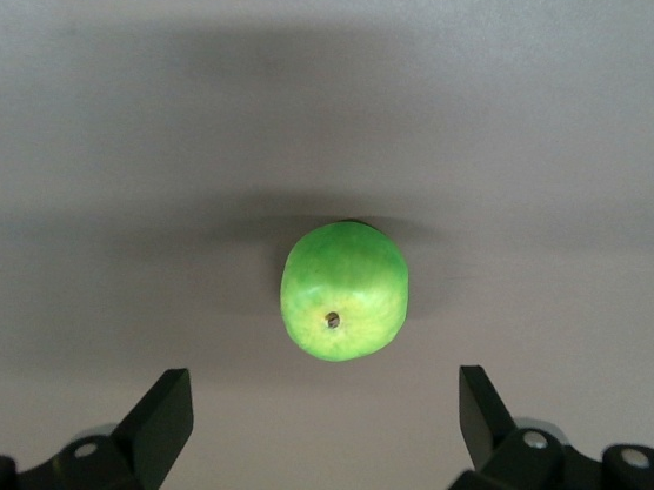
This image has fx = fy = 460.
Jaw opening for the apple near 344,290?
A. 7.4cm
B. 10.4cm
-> A
